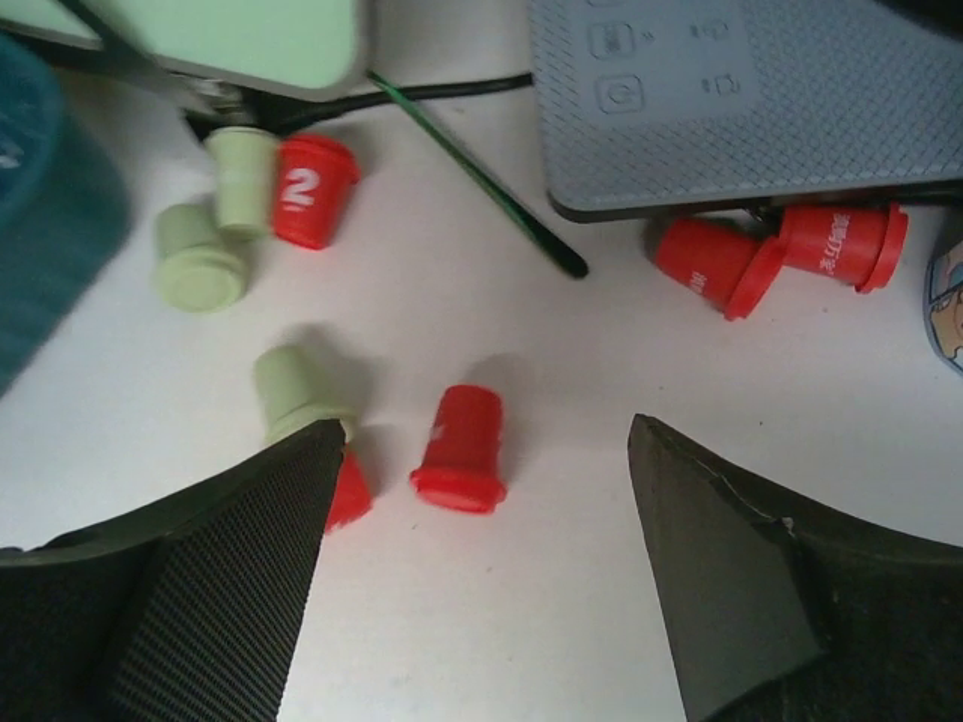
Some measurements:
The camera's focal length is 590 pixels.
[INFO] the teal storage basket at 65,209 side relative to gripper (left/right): left
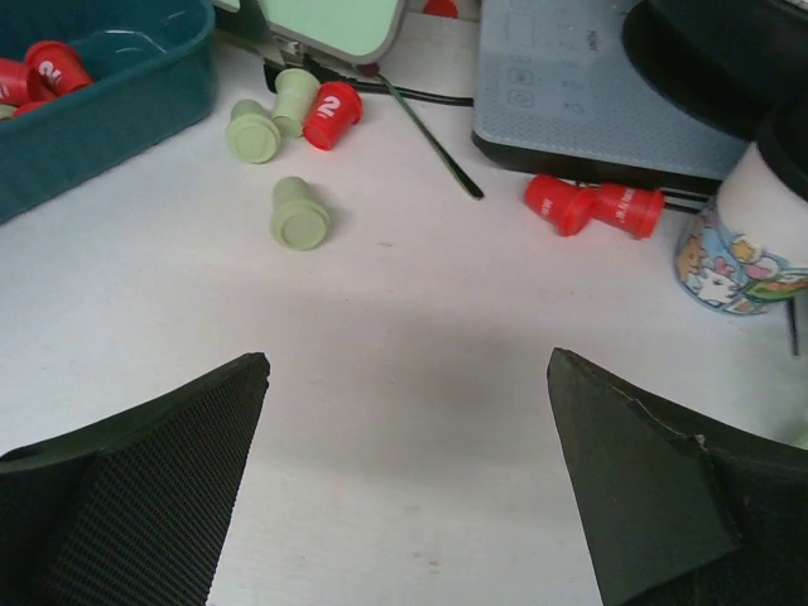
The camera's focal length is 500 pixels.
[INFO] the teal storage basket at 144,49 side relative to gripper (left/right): left
